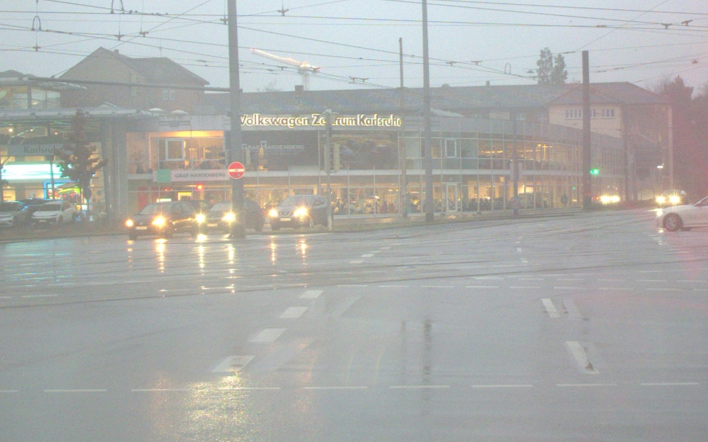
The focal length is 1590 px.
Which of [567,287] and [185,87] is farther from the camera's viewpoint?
[185,87]

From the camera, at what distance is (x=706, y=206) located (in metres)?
57.3

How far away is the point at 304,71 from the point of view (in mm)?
57198

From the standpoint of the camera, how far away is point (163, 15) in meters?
56.6

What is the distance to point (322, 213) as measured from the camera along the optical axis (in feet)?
188

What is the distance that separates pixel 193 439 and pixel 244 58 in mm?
47341

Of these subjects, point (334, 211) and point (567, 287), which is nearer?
point (567, 287)

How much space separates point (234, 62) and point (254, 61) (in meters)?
0.71

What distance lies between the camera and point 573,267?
29.7m

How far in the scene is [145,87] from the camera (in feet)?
193

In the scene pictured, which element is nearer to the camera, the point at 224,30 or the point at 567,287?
the point at 567,287

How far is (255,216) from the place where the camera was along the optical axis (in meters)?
57.3

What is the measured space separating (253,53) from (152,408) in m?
45.9

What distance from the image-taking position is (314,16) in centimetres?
5696

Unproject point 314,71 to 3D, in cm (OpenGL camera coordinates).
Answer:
(-141, 533, -5710)

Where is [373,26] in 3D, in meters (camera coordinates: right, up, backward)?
(0.71, 6.92, -56.98)

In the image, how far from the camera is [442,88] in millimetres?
78522

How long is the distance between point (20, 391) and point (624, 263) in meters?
19.4

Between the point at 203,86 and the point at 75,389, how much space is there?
147 feet

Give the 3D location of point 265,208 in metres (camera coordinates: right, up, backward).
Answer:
(-3.20, 0.46, -57.25)

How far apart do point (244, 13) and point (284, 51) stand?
6.48 ft
